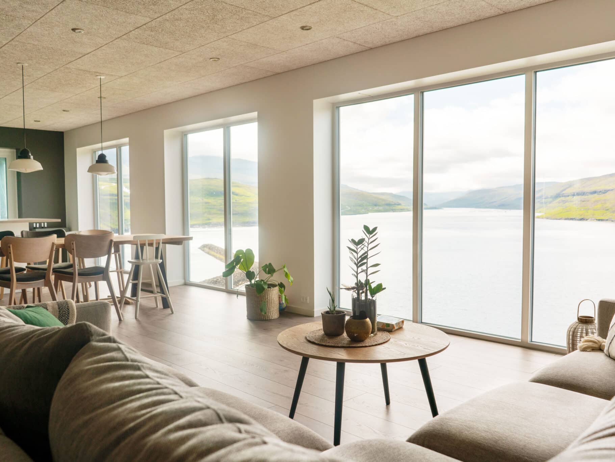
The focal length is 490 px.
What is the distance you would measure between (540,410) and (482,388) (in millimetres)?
1474

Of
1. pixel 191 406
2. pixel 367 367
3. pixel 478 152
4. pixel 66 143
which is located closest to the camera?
pixel 191 406

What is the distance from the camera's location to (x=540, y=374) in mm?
2040

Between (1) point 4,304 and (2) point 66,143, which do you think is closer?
(1) point 4,304

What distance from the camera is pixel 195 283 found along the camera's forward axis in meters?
7.18

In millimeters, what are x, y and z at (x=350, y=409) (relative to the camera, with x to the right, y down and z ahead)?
(241, 1008, 2776)

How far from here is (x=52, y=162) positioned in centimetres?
929

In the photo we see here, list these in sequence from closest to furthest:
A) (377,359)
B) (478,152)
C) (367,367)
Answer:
1. (377,359)
2. (367,367)
3. (478,152)

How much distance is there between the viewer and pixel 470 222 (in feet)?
14.0

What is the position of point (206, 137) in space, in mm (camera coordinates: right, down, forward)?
(-1409, -1305, 6917)

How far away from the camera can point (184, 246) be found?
7326 mm

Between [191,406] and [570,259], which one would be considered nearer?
[191,406]

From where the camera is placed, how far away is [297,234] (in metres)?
5.27

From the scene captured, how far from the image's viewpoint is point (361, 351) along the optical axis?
85.5 inches

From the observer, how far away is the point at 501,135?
408 cm

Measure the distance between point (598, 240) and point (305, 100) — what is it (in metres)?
3.02

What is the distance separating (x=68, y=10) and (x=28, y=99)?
365cm

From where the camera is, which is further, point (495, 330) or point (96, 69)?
point (96, 69)

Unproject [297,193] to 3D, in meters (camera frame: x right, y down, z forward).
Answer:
(-0.10, -0.40, 5.25)

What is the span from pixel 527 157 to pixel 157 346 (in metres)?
3.38

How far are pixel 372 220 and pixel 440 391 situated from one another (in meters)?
2.28

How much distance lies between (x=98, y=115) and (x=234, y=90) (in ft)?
10.1

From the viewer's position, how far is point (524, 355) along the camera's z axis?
366 centimetres
